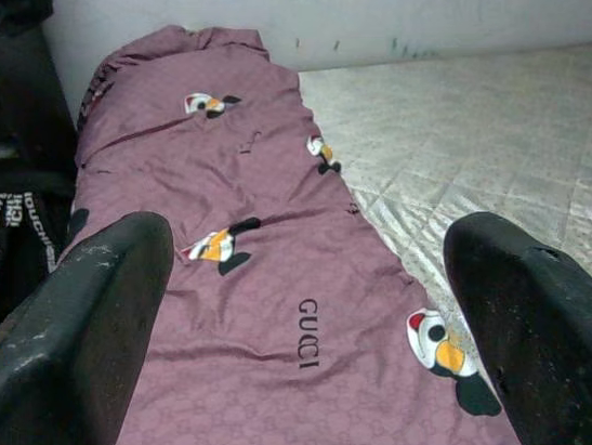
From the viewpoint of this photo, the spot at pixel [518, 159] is 859 mm away.
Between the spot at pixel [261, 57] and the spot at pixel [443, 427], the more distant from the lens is the spot at pixel [261, 57].
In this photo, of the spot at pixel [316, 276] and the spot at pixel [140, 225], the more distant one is the spot at pixel [316, 276].
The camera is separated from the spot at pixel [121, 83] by 995 mm.
